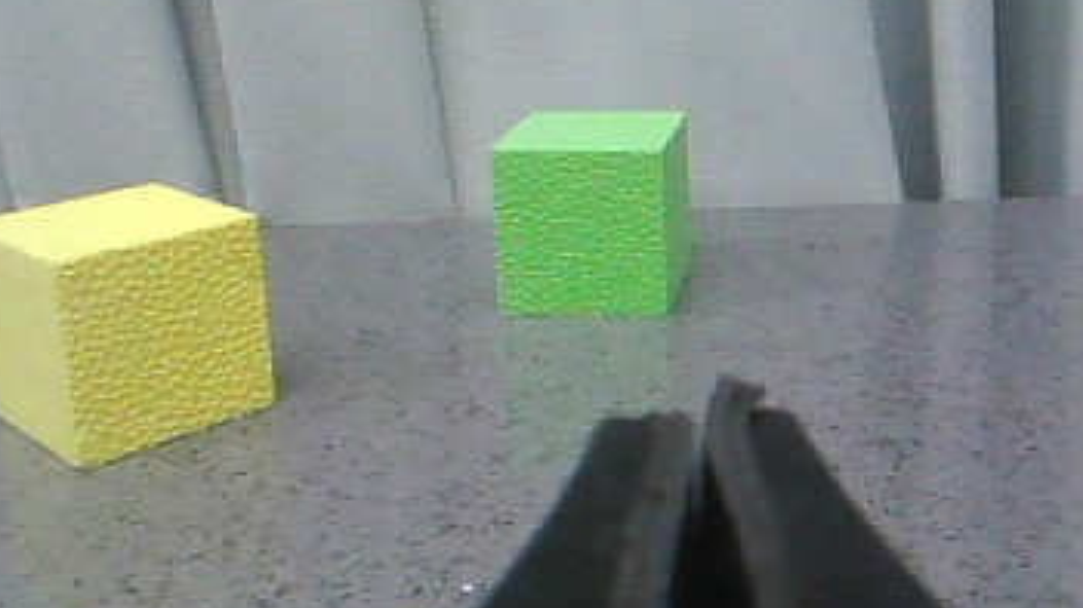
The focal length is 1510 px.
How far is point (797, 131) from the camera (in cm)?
65.6
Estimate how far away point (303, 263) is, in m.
0.599
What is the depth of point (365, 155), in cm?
65.1
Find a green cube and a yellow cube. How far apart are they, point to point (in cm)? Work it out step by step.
Green cube: at (590, 183), depth ≈ 51.4 cm
Yellow cube: at (124, 322), depth ≈ 41.9 cm
Gap in the image plane ≈ 12.7 cm
Depth gap = 51.4 − 41.9 = 9.5 cm
Distance = √(gap in the image plane² + depth gap²) = √(12.7² + 9.5²) = 15.9 cm
